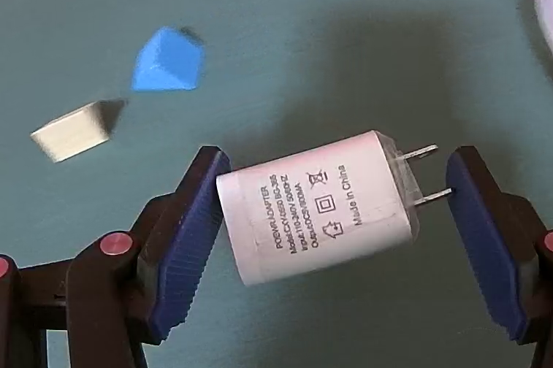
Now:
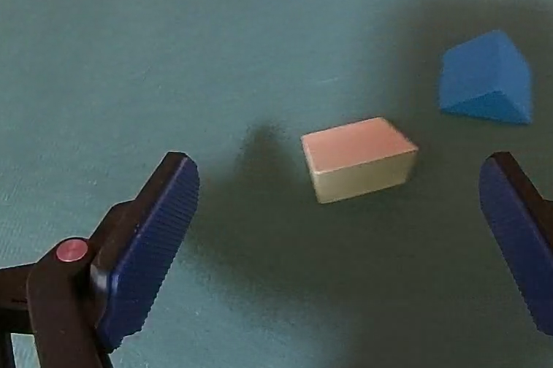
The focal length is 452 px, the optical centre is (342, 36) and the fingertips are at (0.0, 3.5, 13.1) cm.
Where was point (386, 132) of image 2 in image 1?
[88, 114]
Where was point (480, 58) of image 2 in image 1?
[154, 50]
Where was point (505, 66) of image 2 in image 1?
[168, 51]
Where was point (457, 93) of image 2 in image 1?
[143, 76]
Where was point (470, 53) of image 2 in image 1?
[151, 48]
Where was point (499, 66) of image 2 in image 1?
[163, 53]
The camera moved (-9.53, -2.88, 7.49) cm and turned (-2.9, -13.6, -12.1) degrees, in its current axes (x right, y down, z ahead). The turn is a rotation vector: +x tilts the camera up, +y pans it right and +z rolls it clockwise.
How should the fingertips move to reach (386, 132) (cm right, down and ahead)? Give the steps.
In image 1: (88, 114)
Lens distortion: too large to triangulate
Depth by eye ≈ 14.5 cm
Right of the camera = (x − centre x) × depth / focal length = (386 − 342) × 14.5 / 452 = 1.4 cm
Down from the camera = (y − centre y) × depth / focal length = (132 − 36) × 14.5 / 452 = 3.1 cm
Offset = (right, down, depth) − fingertips = (1.4, 3.1, 14.5) − (0.0, 3.5, 13.1) = (1.4, -0.4, 1.4) cm
If I closed now, would that point be between the fingertips? maybe
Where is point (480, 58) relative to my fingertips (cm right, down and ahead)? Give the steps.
In image 1: (154, 50)
Lens distortion: too large to triangulate
Depth by eye ≈ 16.7 cm
Right of the camera ≈ 5.3 cm
Down from the camera ≈ 0.9 cm
Offset = (right, down, depth) − fingertips = (5.3, 0.9, 16.7) − (0.0, 3.5, 13.1) = (5.3, -2.6, 3.6) cm
If I closed now, would that point be between the fingertips? no
